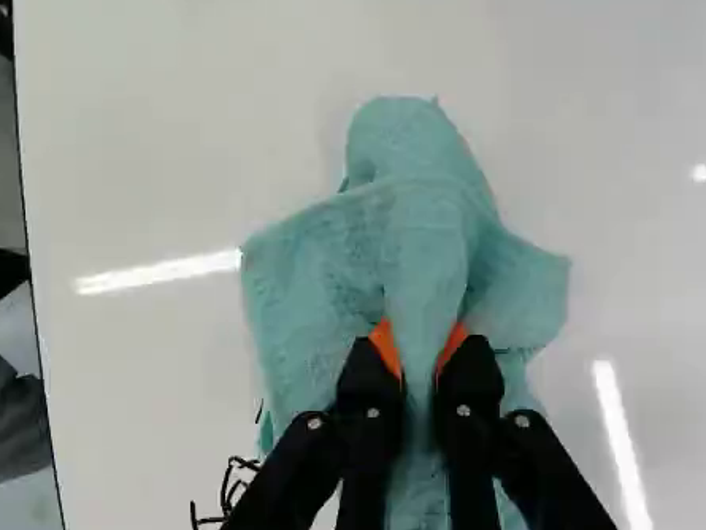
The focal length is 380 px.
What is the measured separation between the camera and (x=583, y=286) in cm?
19.5

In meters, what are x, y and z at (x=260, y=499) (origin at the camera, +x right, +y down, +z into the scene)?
(-0.024, 0.062, 0.106)

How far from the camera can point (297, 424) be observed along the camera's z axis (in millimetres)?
127

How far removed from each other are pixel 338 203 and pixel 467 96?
11.7cm

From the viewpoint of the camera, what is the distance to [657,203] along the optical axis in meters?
0.194

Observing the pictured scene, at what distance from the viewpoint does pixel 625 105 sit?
0.202 meters

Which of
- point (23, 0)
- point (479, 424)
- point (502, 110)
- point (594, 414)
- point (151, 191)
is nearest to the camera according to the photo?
point (479, 424)

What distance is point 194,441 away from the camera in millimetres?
218

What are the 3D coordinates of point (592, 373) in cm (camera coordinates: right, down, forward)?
(13.1, 6.0, 18.9)

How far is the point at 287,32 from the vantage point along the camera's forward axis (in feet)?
0.777

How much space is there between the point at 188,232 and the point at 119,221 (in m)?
0.039

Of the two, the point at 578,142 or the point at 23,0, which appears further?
the point at 23,0

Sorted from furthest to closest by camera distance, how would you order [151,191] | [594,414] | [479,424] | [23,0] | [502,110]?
[23,0], [151,191], [502,110], [594,414], [479,424]

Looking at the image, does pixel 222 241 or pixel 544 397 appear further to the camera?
pixel 222 241

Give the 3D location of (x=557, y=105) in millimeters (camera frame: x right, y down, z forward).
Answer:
(122, -96, 208)

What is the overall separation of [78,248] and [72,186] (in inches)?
1.44

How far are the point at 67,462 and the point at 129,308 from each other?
0.284 feet

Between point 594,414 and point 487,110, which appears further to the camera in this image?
point 487,110

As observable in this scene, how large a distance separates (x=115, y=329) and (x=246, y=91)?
0.153m

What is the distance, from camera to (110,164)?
243 millimetres

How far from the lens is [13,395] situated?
1.844 ft

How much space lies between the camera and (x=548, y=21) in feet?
0.704

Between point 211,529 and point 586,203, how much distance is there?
0.269 m
